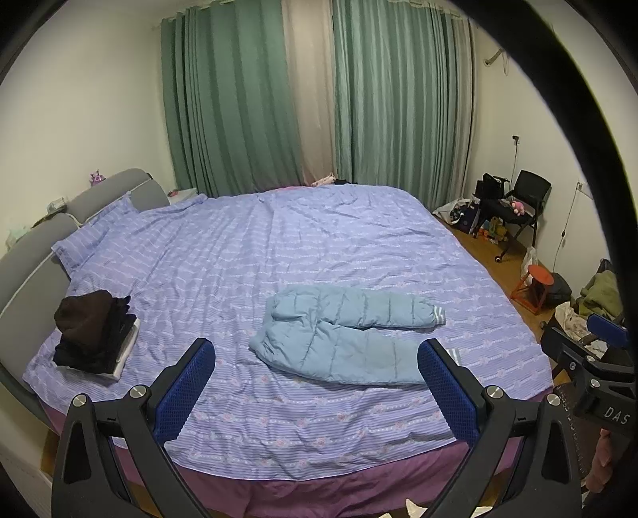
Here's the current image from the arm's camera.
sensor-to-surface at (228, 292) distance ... 744 mm.
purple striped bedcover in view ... Yep.
